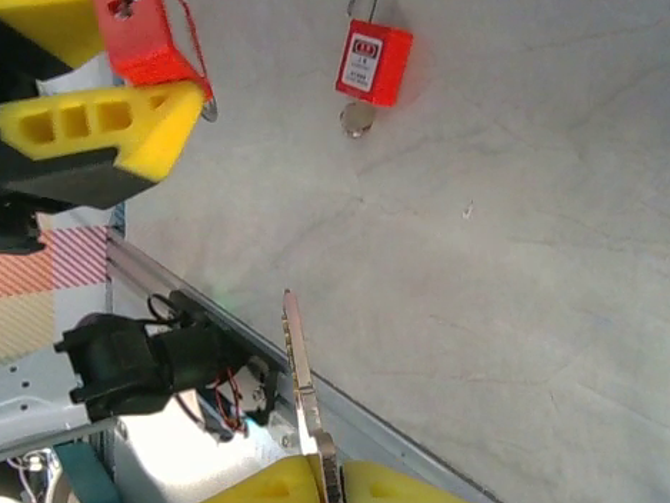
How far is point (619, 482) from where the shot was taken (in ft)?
0.918

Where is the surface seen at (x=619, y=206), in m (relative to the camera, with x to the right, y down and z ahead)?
(0.135, -0.021, 0.269)

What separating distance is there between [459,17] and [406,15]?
41 mm

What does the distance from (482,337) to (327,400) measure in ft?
0.536

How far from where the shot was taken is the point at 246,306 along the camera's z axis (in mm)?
528

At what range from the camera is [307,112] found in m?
0.432

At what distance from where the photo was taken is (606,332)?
0.279m

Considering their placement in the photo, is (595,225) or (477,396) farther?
(477,396)

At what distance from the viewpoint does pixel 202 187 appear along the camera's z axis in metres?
0.566

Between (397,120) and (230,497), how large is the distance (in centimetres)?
31.9

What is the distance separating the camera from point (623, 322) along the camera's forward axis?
0.272 meters

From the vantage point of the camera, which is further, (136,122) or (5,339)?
(5,339)

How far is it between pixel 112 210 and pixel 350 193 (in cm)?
49.6

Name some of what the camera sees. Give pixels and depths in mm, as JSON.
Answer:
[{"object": "metal key", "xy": [303, 365], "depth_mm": 94}, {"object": "held padlock", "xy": [142, 15], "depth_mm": 171}]

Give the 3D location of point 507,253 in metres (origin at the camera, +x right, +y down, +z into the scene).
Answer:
(0.096, 0.001, 0.316)

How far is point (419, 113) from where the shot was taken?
1.157 ft

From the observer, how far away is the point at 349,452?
43.5 centimetres
